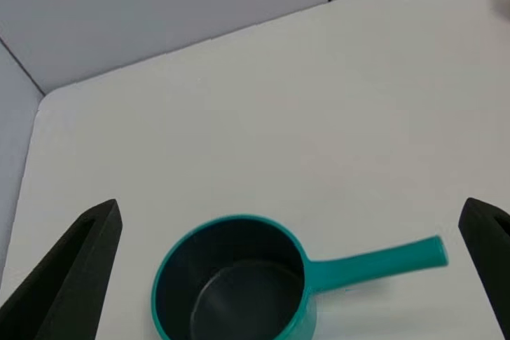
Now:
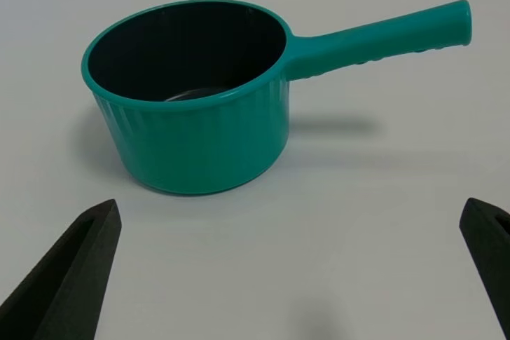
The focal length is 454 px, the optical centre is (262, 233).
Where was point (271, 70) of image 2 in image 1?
[299, 308]
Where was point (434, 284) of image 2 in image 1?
out of view
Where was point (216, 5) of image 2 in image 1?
[236, 221]
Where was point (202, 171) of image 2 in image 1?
out of view
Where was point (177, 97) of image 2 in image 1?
[217, 276]
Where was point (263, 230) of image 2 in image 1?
out of view
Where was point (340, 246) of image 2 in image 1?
out of view
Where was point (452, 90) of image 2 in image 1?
[441, 225]
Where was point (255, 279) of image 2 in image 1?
out of view
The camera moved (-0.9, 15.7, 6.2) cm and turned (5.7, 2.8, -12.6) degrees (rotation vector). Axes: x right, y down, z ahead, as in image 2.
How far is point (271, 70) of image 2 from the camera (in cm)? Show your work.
Match in image 1: (299, 308)
Lens distortion: small
Corrected for the turn = (299, 308) rotated by (-5.7, -2.8, 12.6) degrees = (255, 359)
Parallax in y = 359 - 70 = 289 px
Pixels from centre = 359 - 233 = 126 px
Depth = (focal length * move down - pixels from centre * move ahead) / parallax = (454 * 15.7 - 126 * 6.2) / 289 = (7127.8 - 781.2) / 289 = 6346.6 / 289 = 22.0 cm
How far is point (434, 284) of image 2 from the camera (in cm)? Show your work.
Match in image 1: out of view, so can't triangulate
Depth: about 20.4 cm
